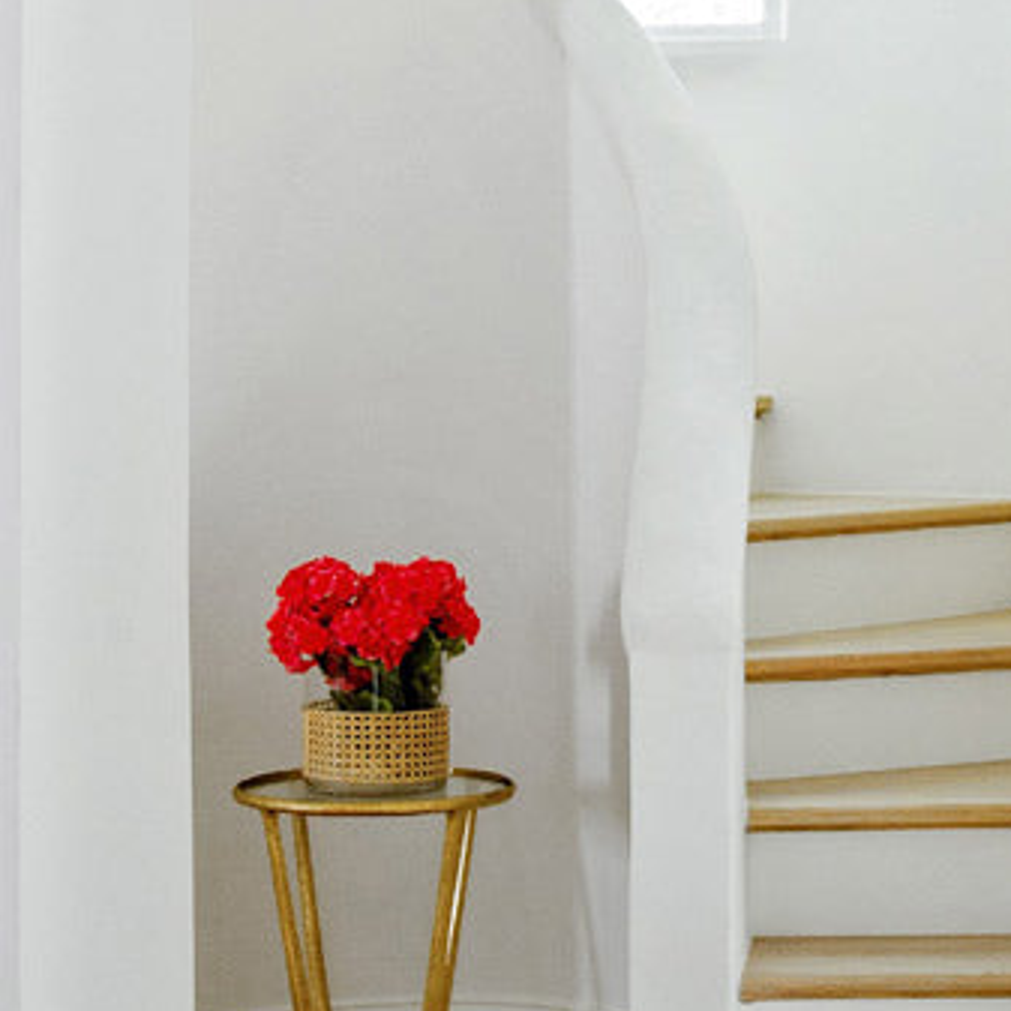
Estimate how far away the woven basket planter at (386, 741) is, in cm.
383.8
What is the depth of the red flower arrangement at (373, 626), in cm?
383.4
